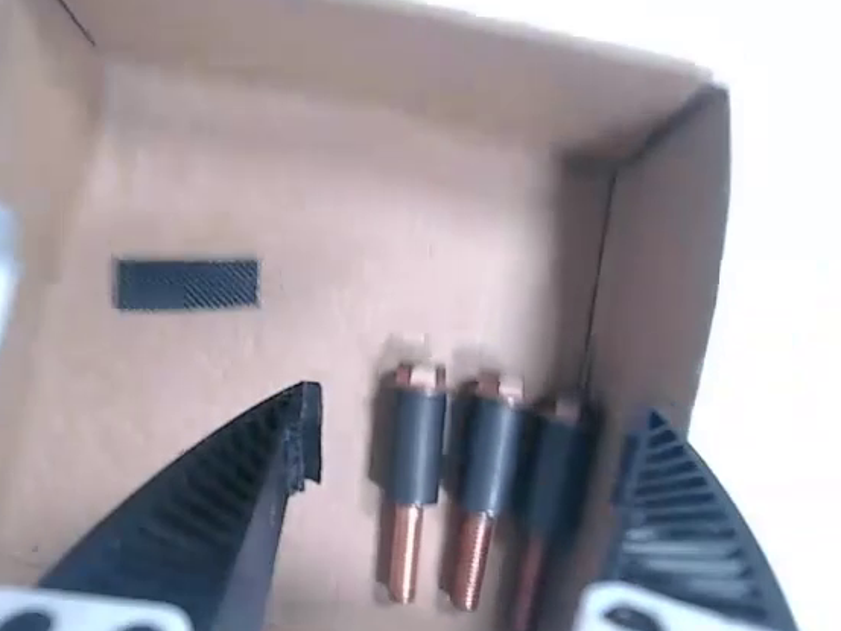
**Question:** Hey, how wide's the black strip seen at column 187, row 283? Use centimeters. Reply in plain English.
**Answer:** The physical width of the black strip seen at column 187, row 283 comes out to 1.8 cm.

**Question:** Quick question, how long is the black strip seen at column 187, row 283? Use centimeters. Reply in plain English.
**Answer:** At its longest, the black strip seen at column 187, row 283 measures roughly 5.1 cm.

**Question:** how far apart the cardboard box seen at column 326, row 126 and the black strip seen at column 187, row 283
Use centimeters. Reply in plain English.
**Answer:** The Euclidean distance from the cardboard box seen at column 326, row 126 to the black strip seen at column 187, row 283 measures 7.6 cm.

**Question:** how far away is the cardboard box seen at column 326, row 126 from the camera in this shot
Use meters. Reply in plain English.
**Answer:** Measured from the camera, the cardboard box seen at column 326, row 126 is 0.251 m away.

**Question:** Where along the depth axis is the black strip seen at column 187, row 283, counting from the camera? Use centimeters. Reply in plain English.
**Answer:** The black strip seen at column 187, row 283 appears at a camera distance of 24.4 cm.

